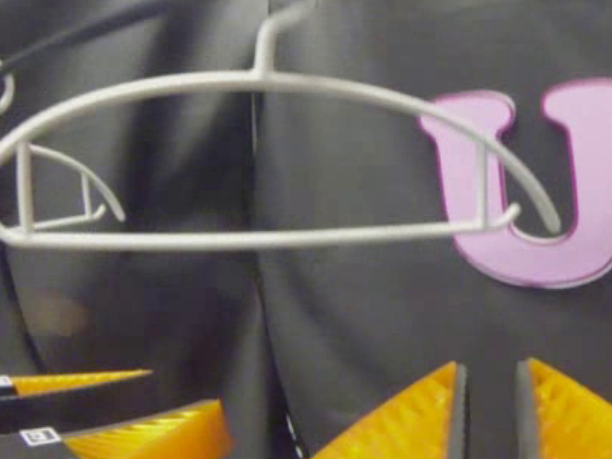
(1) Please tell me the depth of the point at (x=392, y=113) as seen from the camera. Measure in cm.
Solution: 67.1
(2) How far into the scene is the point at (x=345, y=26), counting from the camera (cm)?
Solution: 72.0
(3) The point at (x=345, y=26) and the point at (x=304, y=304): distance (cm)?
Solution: 52.3
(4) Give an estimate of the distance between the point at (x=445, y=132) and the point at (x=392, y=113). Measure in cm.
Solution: 9.1
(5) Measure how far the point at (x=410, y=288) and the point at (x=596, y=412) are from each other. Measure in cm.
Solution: 60.2
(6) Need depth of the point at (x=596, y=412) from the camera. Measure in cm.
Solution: 9.5
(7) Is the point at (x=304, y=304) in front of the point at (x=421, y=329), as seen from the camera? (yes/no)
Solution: No.
